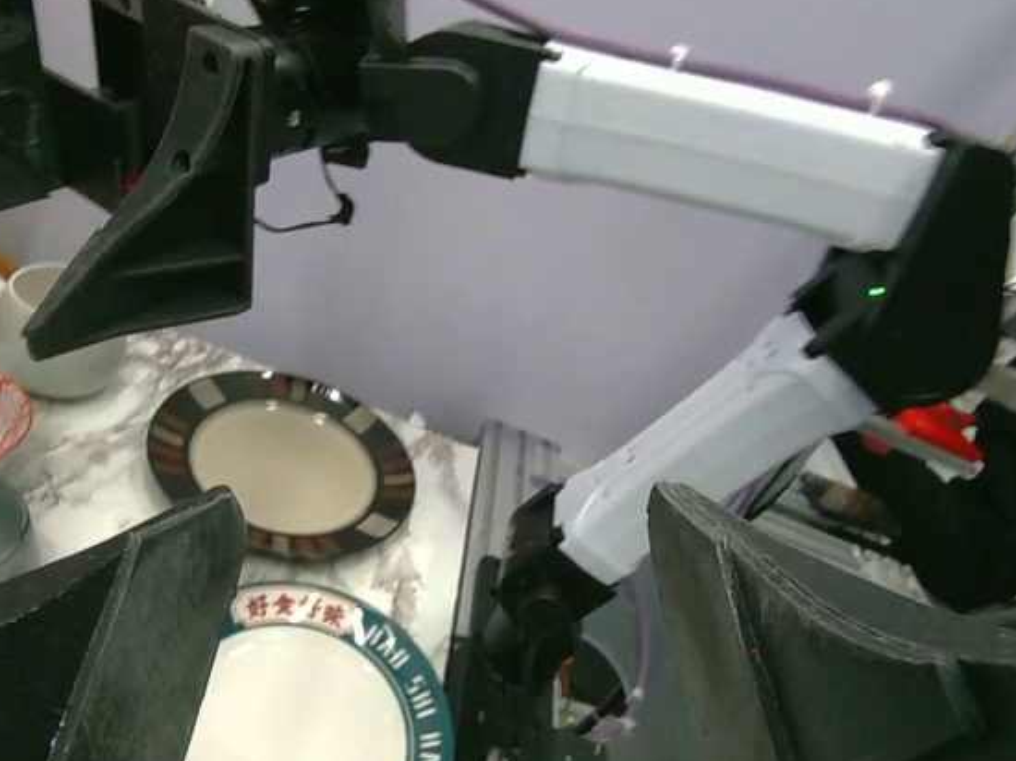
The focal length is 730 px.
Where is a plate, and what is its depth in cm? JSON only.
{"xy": [318, 473], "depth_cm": 62.9}
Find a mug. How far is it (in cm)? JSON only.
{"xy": [76, 374], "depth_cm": 57.0}
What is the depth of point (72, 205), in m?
0.707
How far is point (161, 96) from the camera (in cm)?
26.7
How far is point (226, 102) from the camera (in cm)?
23.1
